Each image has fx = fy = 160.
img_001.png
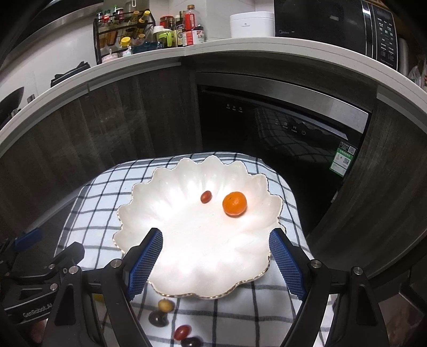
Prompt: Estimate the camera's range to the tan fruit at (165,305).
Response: The depth is 7.2 in.

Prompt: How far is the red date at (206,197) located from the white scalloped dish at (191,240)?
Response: Best guess: 3.8 in.

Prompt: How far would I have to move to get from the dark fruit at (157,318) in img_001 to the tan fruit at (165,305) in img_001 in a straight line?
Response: About 1.0 in apart.

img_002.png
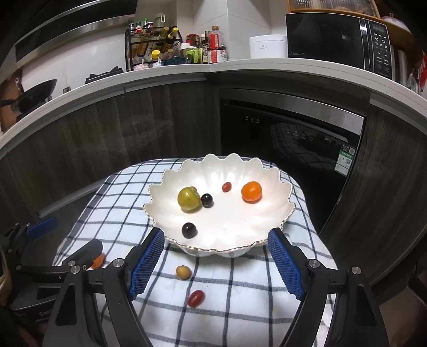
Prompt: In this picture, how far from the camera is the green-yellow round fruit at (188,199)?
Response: Somewhere near 12.8 in.

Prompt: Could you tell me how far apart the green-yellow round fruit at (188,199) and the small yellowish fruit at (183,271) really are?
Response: Around 5.8 in.

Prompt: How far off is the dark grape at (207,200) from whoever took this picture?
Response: Somewhere near 13.6 in.

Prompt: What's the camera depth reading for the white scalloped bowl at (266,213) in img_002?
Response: 12.6 in from the camera.

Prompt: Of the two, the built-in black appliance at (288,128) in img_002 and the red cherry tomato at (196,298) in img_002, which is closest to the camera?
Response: The closer one is the red cherry tomato.

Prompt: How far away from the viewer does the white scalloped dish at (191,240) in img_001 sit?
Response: Around 11.1 in.

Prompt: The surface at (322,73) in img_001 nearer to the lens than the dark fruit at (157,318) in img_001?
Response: No.

